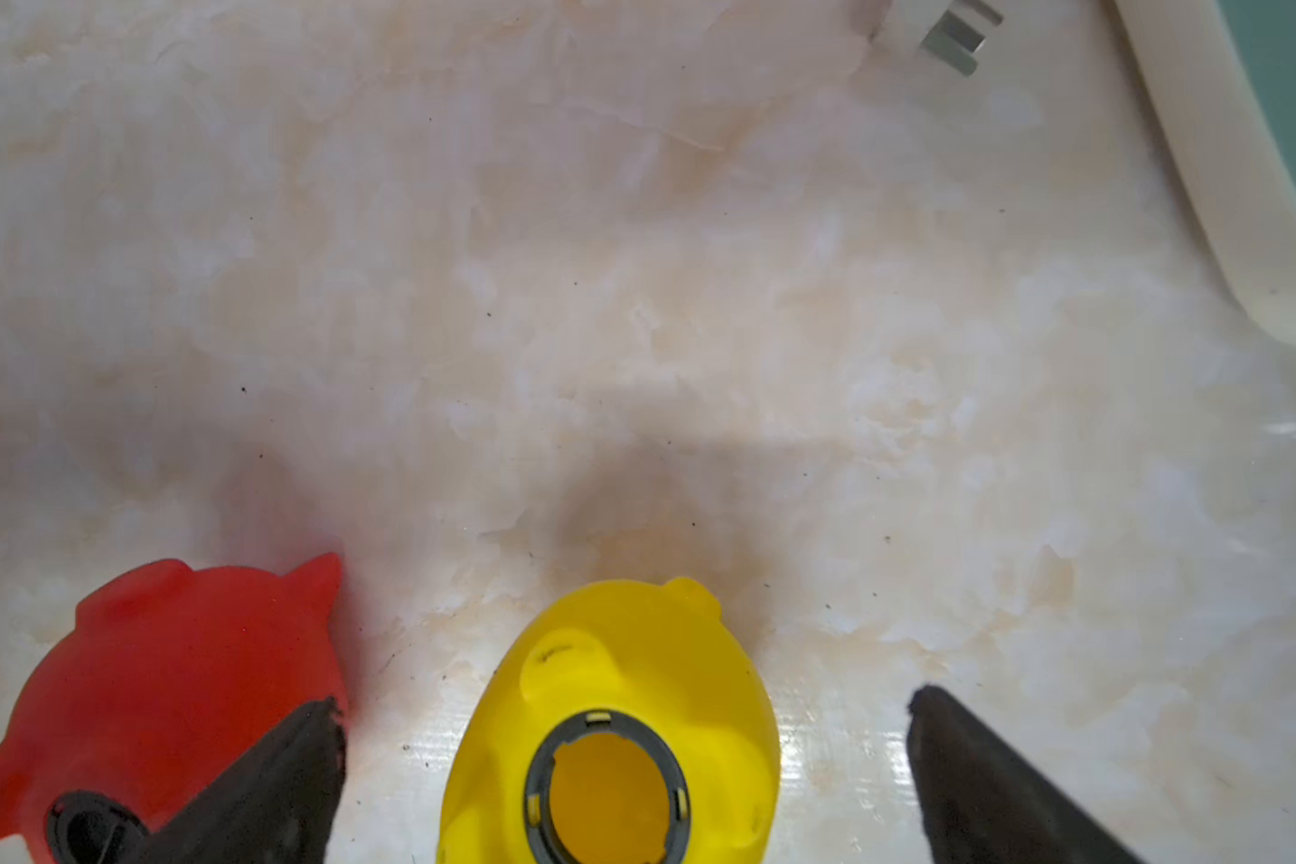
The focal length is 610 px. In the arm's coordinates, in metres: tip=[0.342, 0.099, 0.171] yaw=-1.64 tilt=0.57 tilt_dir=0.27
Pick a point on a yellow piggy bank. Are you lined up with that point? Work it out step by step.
Yellow piggy bank: at (624, 643)
Going straight down, the gripper lands at: (708, 544)
Error right in the image ≈ -0.016 m
Error up in the image ≈ -0.012 m
Image right, in the arm's axes = (cos(yaw), sin(yaw)) = (cos(-1.64), sin(-1.64)) = (-0.069, -0.998)
Image up, in the arm's axes = (-sin(yaw), cos(yaw)) = (0.998, -0.069)
Move = error right * image right + error up * image up = -0.016 * (-0.069, -0.998) + (-0.012) * (0.998, -0.069) = (-0.011, 0.017) m
Target = tip + move = (0.342, 0.099) + (-0.011, 0.017) = (0.331, 0.116) m
Distance to move = sqrt((-0.011)^2 + 0.017^2) = 0.02025 m
Lined up (within 0.02 m)? 0.02025 >= 0.02, so no
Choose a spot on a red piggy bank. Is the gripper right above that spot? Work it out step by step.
Red piggy bank: at (172, 670)
Going straight down, the gripper lands at: (708, 544)
Error right in the image ≈ -0.174 m
Error up in the image ≈ -0.033 m
Image right, in the arm's axes = (cos(yaw), sin(yaw)) = (cos(-1.64), sin(-1.64)) = (-0.069, -0.998)
Image up, in the arm's axes = (-sin(yaw), cos(yaw)) = (0.998, -0.069)
Move = error right * image right + error up * image up = -0.174 * (-0.069, -0.998) + (-0.033) * (0.998, -0.069) = (-0.021, 0.176) m
Target = tip + move = (0.342, 0.099) + (-0.021, 0.176) = (0.321, 0.275) m
Distance to move = sqrt((-0.021)^2 + 0.176^2) = 0.177 m
Lined up (within 0.02 m)? 0.177 >= 0.02, so no
